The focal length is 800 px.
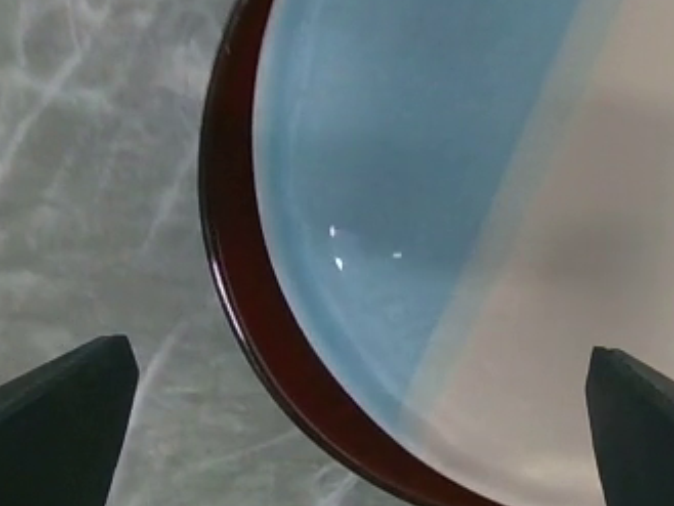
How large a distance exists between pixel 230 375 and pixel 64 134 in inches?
3.71

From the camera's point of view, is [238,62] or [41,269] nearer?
[238,62]

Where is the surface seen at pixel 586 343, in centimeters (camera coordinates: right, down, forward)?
(6.5, 2.3, 20.5)

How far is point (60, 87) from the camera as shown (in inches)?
9.22

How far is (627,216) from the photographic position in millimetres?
190

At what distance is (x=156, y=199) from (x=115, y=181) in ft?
0.043

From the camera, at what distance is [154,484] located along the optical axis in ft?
0.977

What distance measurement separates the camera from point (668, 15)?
0.561 feet

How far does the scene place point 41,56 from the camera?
0.757ft

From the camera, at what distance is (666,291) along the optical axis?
0.647 ft

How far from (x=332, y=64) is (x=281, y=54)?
12 mm

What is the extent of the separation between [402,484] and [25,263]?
13.7cm

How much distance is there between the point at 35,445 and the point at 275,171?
99 millimetres

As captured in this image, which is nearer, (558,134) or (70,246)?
(558,134)

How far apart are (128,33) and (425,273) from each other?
106 mm

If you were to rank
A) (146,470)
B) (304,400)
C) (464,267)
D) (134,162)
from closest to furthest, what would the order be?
(464,267), (304,400), (134,162), (146,470)

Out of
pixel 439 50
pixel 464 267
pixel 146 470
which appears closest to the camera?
pixel 439 50

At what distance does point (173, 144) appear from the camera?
24.0cm

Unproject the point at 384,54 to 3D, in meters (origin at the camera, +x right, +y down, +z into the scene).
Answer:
(0.011, -0.045, 0.181)

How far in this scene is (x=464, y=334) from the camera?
0.678 ft

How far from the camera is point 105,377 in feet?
0.450

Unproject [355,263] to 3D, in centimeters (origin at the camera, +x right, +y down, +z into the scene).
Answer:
(0.5, 0.3, 20.4)

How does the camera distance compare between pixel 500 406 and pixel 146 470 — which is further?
pixel 146 470
